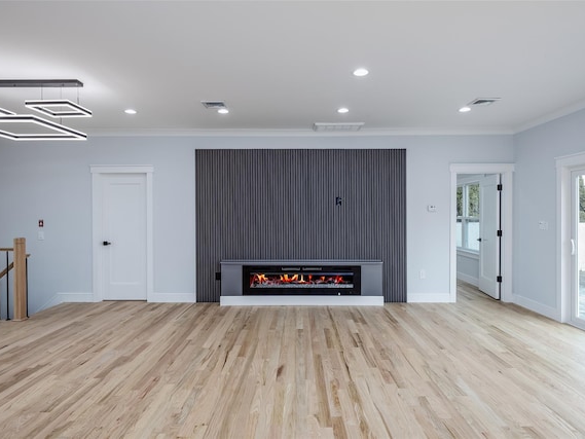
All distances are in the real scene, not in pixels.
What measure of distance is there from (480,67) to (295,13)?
6.21 feet

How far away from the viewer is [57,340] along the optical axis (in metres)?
3.76

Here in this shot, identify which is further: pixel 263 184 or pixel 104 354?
pixel 263 184

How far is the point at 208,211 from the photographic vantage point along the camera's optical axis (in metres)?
5.40

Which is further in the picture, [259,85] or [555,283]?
[555,283]

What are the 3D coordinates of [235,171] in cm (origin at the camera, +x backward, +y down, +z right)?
(-540, -78, -91)

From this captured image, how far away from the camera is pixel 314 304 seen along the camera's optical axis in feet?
17.0

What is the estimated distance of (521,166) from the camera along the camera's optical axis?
508 cm

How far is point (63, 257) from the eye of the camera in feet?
18.0

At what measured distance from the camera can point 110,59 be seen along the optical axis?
9.59 ft

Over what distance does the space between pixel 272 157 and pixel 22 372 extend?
156 inches

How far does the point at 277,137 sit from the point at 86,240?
3506mm

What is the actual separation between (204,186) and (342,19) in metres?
3.68

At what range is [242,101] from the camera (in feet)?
13.1

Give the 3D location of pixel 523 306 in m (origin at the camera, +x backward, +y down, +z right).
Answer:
(-4.97, 1.33, 3.51)

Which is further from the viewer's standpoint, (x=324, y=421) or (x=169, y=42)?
(x=169, y=42)

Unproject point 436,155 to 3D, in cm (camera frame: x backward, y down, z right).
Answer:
(-536, -104, 234)

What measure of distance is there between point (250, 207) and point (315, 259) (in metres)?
1.35

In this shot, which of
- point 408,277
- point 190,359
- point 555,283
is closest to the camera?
point 190,359

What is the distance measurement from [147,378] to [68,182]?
4072 mm

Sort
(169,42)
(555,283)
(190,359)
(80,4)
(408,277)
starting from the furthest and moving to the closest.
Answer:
(408,277)
(555,283)
(190,359)
(169,42)
(80,4)

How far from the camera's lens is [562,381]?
8.90ft

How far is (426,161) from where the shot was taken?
536 cm
